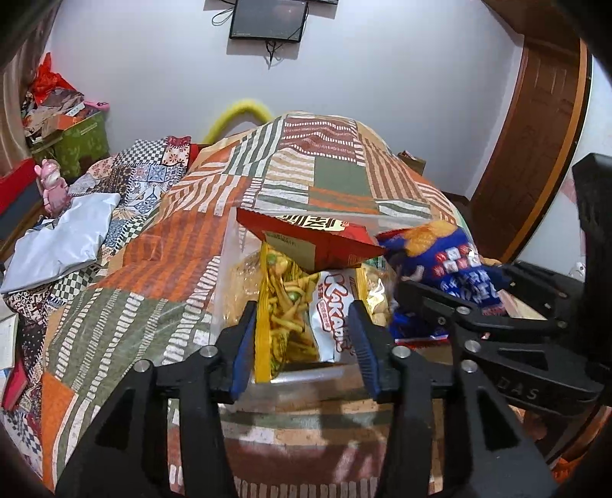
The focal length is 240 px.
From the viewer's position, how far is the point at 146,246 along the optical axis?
272mm

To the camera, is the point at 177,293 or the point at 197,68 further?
the point at 197,68

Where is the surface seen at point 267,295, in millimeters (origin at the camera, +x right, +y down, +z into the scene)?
(-19, 23, 108)

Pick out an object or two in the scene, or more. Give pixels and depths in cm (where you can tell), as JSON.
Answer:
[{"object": "red bag", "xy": [309, 238], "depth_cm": 12.3}, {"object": "blue bag", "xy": [448, 253], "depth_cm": 12.8}, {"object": "pink toy", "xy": [53, 183]}, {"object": "clear plastic bin", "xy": [230, 249]}, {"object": "patchwork bedspread", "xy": [332, 168], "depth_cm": 44.3}, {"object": "wooden door", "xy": [535, 153]}]

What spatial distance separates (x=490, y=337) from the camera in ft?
0.259

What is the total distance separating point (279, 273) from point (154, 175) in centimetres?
81.7

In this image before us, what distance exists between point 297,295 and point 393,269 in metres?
0.082

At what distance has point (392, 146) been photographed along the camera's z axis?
1555mm

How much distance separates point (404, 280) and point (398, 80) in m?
1.634

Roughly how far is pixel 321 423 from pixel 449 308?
0.386ft

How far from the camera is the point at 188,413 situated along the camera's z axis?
46 mm

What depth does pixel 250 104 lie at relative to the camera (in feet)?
3.952

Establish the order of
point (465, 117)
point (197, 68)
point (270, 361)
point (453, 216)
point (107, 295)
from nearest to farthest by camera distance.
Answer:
point (270, 361) → point (107, 295) → point (453, 216) → point (197, 68) → point (465, 117)

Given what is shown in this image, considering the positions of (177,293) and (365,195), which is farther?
(365,195)

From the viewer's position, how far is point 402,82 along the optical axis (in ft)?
3.949

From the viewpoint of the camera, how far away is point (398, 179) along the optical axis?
46.8 centimetres

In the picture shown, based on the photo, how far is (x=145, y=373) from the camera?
2.22 inches

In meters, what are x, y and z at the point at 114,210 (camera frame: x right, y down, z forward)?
(-0.555, -0.107, 0.507)
